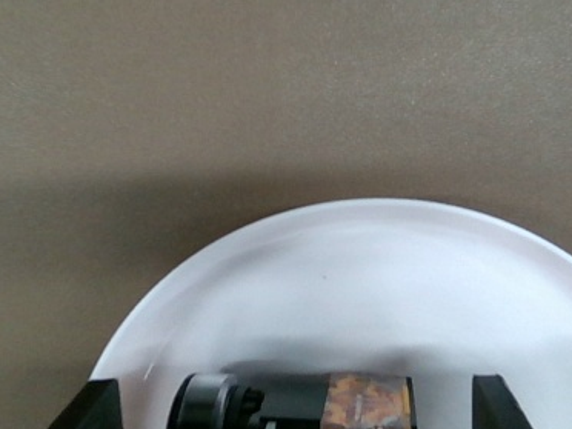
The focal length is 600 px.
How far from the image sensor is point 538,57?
16.9 cm

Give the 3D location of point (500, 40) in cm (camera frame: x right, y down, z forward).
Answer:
(6.4, -5.2, 17.0)

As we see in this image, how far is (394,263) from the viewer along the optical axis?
176mm

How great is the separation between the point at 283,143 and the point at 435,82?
50 mm

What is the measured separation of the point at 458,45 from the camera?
0.172m

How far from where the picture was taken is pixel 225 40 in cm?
18.2

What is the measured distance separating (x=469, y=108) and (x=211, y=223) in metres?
0.088

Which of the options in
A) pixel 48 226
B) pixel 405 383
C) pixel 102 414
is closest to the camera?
pixel 102 414

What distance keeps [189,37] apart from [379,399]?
12.0 centimetres

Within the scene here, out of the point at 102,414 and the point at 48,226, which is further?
the point at 48,226

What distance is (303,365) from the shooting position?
0.186 metres

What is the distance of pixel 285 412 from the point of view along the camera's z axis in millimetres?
155

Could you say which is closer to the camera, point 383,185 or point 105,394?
point 105,394

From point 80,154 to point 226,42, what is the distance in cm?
5.9

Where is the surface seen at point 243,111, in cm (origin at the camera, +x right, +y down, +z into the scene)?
(-1.3, -3.2, 18.4)

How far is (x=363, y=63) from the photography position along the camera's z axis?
17.7 centimetres

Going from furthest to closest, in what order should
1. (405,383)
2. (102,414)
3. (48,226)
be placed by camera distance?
1. (48,226)
2. (405,383)
3. (102,414)

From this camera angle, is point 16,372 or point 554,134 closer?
point 554,134

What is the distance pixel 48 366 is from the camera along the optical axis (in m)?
0.205

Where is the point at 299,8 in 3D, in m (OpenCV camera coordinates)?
(0.004, -0.063, 0.178)

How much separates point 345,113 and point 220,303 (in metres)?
0.069

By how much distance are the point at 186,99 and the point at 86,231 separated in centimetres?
5.4

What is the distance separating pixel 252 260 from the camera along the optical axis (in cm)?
18.1
